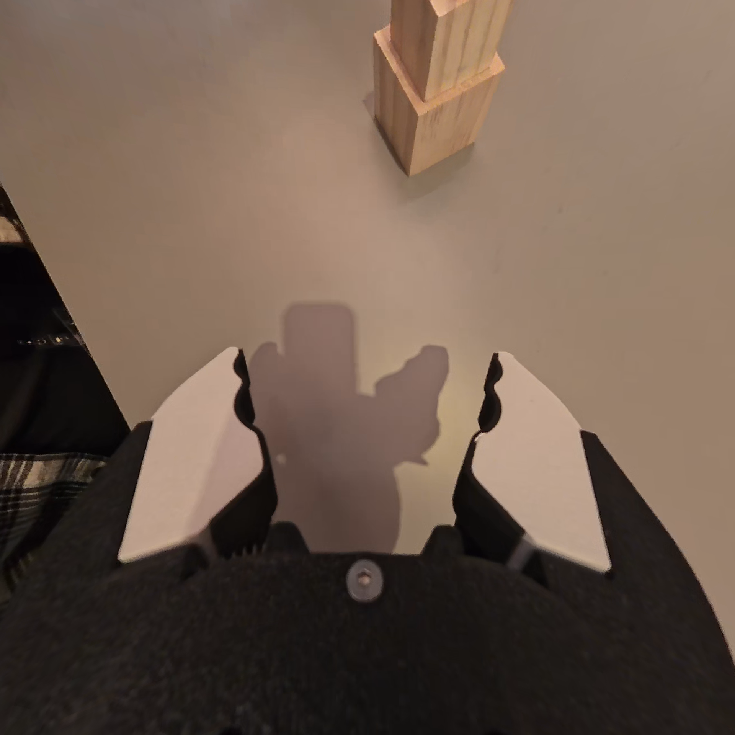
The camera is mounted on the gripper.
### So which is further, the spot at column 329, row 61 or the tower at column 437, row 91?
The spot at column 329, row 61.

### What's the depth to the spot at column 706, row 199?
~20.2 centimeters.

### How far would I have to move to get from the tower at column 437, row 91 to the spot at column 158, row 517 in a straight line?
~21.1 centimeters.

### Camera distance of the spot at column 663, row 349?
~20.2 centimeters.

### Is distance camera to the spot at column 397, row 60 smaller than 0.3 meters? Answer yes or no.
Yes.

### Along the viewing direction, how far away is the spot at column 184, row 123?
~21.7 centimeters.

